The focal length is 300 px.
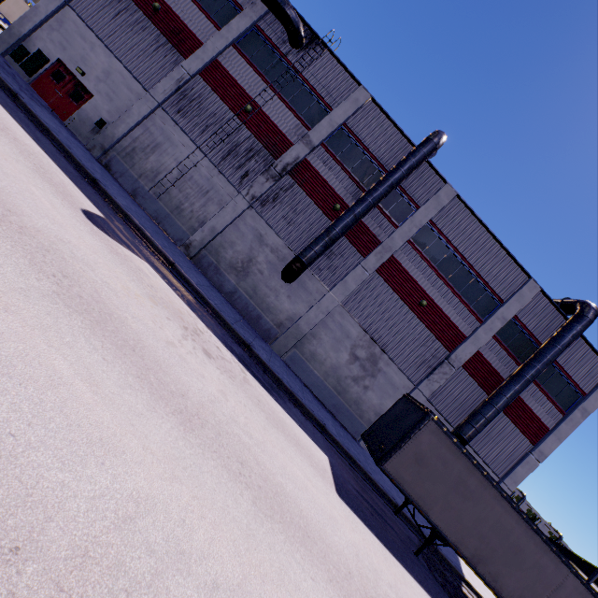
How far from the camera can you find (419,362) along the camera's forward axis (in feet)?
61.1

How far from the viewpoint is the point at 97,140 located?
1759 centimetres

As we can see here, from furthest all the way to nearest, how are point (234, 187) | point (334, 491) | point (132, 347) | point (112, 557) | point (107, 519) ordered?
point (234, 187)
point (334, 491)
point (132, 347)
point (107, 519)
point (112, 557)

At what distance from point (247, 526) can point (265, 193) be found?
16.9 meters

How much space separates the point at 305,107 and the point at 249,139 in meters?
4.04

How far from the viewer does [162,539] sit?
3334 millimetres

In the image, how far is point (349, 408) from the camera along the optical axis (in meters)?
18.4

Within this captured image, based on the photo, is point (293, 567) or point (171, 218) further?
point (171, 218)

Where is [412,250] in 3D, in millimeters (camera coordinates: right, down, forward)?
(7078, -3000, 18641)

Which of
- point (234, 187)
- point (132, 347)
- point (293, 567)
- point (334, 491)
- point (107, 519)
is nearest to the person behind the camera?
point (107, 519)

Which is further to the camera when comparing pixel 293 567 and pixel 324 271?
pixel 324 271

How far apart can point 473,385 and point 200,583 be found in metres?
19.7

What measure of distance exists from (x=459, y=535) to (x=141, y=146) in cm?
2449

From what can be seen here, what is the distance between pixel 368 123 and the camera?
1855cm

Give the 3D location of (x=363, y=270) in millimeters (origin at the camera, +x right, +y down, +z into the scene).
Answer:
(3913, -1742, 18281)

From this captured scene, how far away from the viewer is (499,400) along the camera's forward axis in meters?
17.0

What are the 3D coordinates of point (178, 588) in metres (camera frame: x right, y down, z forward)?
(-1.24, 2.98, 3.08)

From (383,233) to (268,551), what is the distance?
17.1m

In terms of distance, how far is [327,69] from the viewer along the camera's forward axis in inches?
727

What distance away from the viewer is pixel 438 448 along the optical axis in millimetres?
11023

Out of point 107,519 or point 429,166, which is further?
point 429,166

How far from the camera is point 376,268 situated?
1831 centimetres

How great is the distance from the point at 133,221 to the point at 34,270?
915cm
